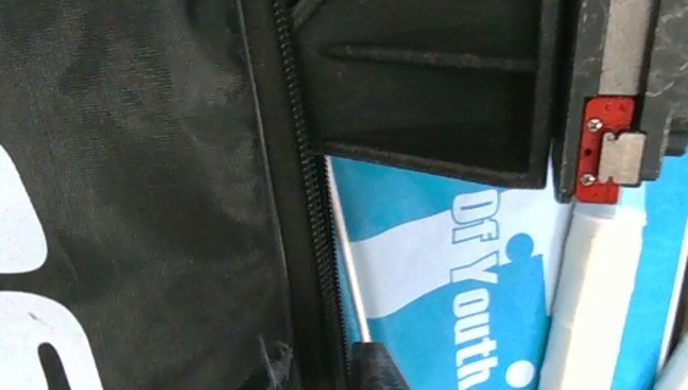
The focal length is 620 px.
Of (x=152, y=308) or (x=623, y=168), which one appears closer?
(x=623, y=168)

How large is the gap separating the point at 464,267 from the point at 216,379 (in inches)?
3.70

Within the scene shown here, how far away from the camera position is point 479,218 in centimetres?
21.8

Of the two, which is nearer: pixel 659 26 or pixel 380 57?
pixel 659 26

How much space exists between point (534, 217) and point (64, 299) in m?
0.159

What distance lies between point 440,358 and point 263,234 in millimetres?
83

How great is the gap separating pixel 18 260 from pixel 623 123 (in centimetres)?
15.9

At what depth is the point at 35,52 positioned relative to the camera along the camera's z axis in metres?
0.168

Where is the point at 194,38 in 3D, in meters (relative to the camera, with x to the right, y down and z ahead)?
(-0.040, -0.042, 0.174)

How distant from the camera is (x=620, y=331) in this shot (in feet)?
0.741

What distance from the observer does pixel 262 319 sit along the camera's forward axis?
0.642 ft

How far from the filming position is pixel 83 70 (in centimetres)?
17.2

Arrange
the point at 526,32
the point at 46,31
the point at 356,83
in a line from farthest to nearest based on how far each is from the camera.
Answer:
the point at 46,31 > the point at 356,83 > the point at 526,32

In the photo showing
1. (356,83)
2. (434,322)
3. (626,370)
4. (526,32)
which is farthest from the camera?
(626,370)

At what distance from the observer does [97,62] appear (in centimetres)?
17.2

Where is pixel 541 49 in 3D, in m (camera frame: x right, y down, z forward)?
(0.036, -0.026, 0.115)

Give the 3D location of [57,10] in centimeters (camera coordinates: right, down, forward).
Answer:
(-7.4, -4.7, 16.7)

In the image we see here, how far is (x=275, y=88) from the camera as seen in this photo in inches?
5.87

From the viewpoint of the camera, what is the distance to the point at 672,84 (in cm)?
10.1

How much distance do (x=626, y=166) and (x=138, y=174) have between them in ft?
0.423

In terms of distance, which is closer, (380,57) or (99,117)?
(380,57)

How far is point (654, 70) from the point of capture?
101mm
